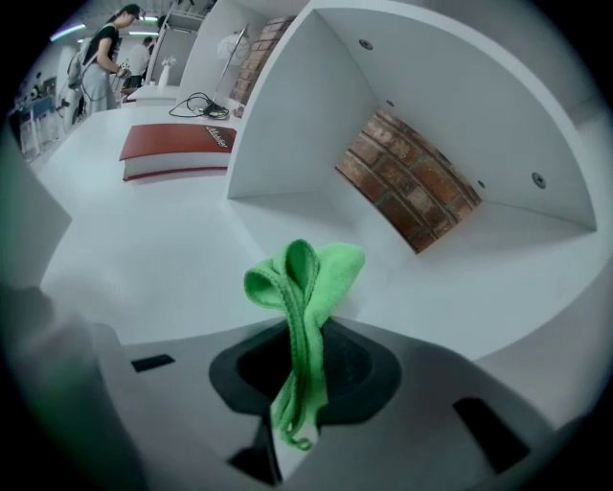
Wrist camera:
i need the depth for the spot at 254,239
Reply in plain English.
Close to 170 millimeters.
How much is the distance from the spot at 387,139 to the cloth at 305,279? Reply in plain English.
I get 379 millimeters.
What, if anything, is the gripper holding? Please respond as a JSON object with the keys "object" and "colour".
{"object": "cloth", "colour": "green"}
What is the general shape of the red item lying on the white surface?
Rectangular, like a thick book
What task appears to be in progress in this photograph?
Wiping a white surface
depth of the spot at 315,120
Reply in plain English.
About 165 millimeters from the camera.
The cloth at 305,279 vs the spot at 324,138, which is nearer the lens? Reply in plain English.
The cloth at 305,279 is in front.
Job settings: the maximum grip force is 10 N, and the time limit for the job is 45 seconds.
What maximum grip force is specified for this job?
The maximum grip force specified for this job is 10 N.
